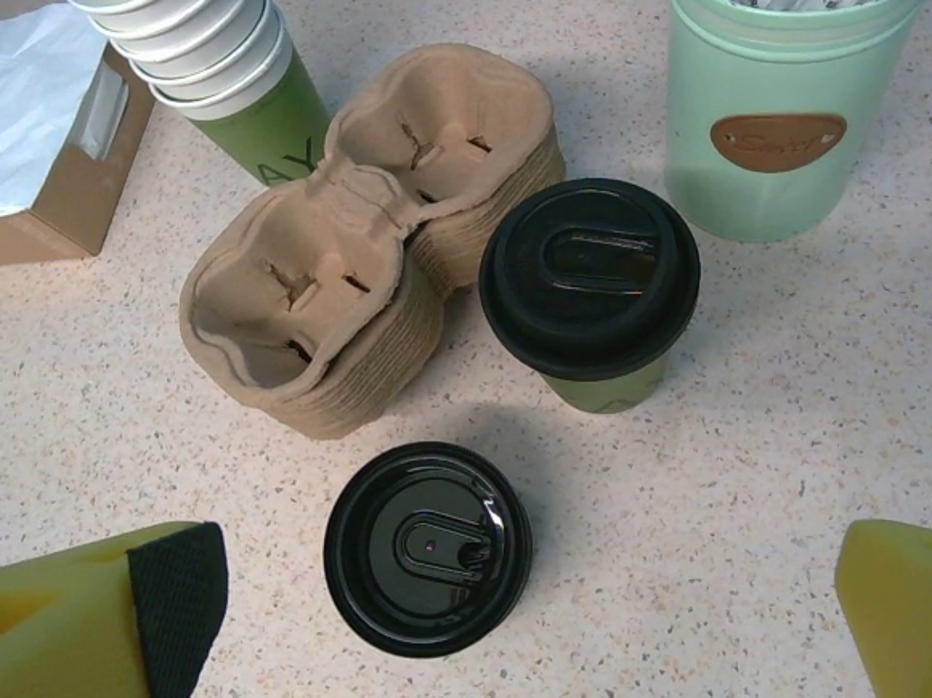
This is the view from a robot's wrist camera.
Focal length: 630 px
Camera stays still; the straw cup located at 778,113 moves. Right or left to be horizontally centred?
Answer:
Left.
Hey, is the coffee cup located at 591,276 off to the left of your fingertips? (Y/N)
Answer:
N.
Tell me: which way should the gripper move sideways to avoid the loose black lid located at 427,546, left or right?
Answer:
Right.
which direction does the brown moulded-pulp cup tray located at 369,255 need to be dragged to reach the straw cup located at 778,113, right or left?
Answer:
Right.
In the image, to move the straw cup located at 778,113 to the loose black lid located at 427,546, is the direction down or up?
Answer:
Down.
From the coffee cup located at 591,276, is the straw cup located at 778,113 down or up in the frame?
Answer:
Up.
